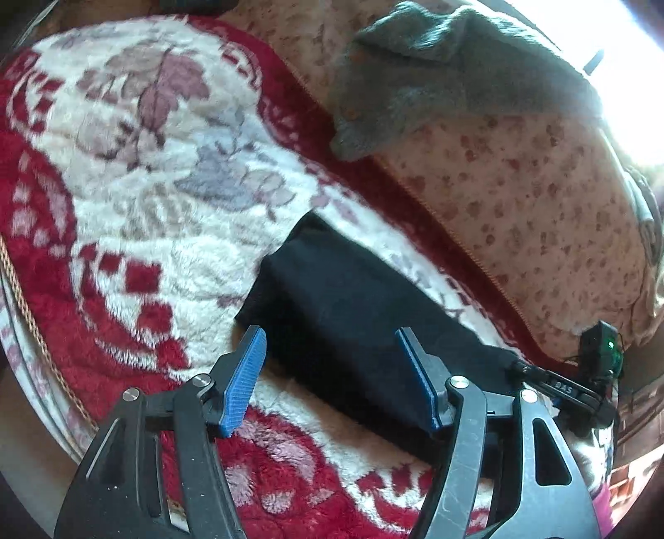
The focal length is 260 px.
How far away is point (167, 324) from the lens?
134 millimetres

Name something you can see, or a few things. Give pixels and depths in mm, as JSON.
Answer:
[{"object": "grey towel", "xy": [448, 78], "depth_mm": 311}, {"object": "blanket", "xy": [166, 207], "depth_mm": 183}, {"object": "folded black pants", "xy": [356, 319], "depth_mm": 157}]

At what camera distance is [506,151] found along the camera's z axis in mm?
364

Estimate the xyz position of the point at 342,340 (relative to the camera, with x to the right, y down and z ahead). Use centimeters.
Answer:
(0.8, 4.0, 14.3)

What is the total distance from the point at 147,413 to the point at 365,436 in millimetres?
145

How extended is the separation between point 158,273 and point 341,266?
0.131m

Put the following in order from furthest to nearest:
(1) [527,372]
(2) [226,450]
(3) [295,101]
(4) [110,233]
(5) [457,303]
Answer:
(3) [295,101]
(5) [457,303]
(1) [527,372]
(4) [110,233]
(2) [226,450]

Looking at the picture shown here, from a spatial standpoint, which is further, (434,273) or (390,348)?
(434,273)

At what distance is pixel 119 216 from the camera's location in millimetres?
158

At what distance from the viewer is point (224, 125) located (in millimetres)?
277

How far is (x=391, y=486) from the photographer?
0.446 feet

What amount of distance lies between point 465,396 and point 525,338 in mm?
541

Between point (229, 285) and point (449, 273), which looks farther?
point (449, 273)

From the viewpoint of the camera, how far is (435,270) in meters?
0.351

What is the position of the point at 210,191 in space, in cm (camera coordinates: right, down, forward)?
(-11.3, -7.6, 21.7)

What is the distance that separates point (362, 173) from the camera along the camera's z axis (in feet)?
1.289

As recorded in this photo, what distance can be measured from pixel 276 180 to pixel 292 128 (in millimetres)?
151

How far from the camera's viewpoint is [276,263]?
0.153 metres
